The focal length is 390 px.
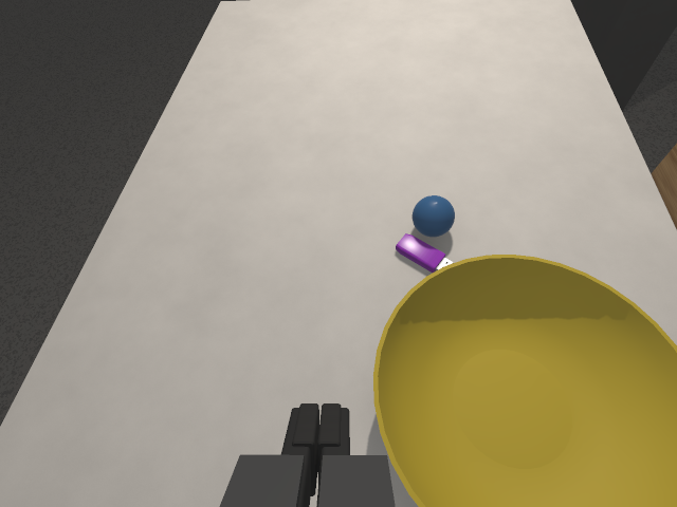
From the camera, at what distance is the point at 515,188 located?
0.385m

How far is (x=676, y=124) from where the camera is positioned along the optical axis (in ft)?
4.499

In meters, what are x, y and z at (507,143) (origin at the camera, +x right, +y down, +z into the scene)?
(0.183, -0.120, 0.420)

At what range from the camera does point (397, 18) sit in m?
0.577

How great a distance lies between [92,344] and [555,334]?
373mm

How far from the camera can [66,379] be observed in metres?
0.312

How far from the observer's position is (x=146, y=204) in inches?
16.14

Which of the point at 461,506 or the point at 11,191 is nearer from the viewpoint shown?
the point at 461,506

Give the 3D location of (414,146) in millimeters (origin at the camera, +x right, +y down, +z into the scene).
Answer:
(83, -118, 428)

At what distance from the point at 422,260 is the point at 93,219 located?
4.450ft

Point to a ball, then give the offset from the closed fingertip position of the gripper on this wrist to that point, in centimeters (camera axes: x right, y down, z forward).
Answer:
[433, 216], offset (8.8, -10.0, 18.1)

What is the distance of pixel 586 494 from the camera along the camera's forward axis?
23.7 centimetres

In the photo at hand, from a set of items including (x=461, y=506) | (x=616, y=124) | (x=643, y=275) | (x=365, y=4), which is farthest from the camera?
(x=365, y=4)

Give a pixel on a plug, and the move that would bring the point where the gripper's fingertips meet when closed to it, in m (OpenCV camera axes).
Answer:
[422,254], offset (0.081, -0.067, 0.190)

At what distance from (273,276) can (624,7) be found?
4.607 ft

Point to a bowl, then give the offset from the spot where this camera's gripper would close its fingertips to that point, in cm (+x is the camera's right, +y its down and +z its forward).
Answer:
(527, 390), offset (14.2, 3.1, 12.8)

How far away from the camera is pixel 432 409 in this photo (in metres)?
0.273

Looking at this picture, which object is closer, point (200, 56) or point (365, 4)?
point (200, 56)

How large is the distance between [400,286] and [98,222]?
52.06 inches

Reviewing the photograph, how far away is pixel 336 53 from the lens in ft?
1.766
